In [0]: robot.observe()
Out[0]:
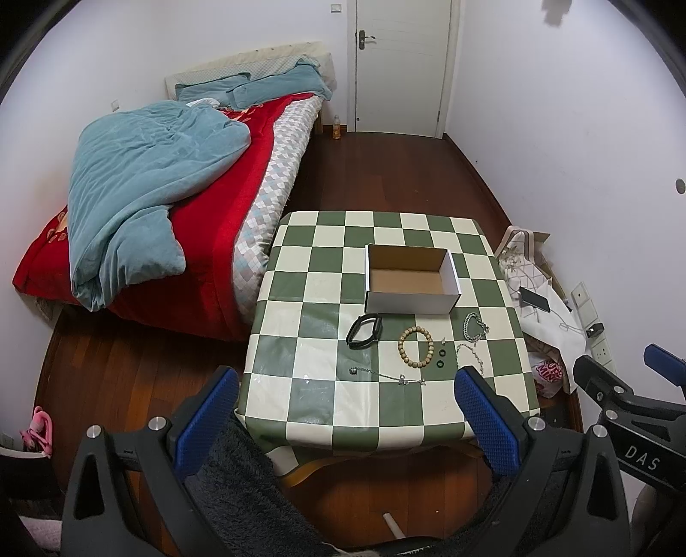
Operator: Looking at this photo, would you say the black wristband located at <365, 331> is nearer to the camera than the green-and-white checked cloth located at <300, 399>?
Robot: no
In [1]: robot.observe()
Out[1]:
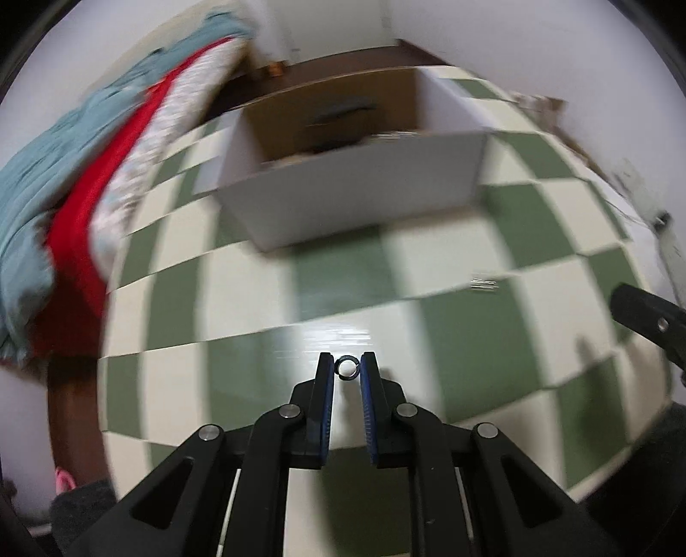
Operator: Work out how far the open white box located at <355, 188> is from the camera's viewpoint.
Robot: approx. 6in
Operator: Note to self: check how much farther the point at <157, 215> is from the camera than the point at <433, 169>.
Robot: approx. 4in
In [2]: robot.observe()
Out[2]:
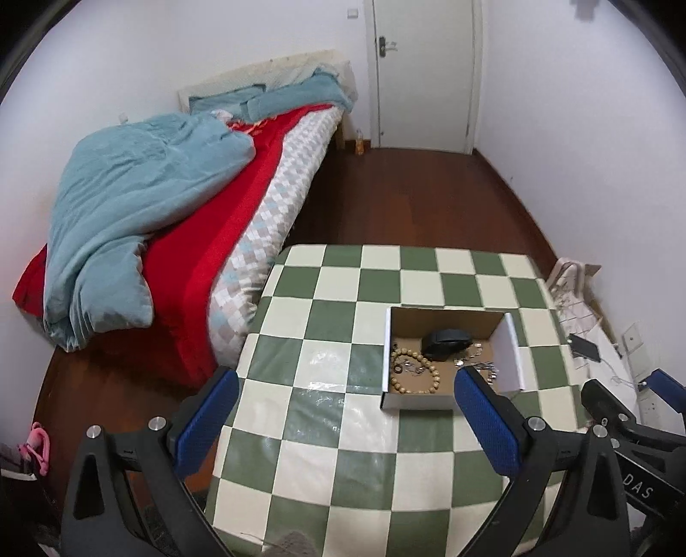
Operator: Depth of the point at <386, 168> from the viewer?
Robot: approx. 70in
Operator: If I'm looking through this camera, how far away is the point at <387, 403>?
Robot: approx. 12in
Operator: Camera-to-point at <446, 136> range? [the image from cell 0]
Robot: approx. 82in
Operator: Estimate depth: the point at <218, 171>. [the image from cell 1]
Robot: approx. 6in
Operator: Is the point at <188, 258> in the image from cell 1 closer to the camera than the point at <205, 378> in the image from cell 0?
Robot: yes
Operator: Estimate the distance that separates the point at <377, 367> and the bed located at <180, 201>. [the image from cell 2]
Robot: approx. 24in
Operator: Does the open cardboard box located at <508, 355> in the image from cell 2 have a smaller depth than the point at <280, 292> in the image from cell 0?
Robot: yes
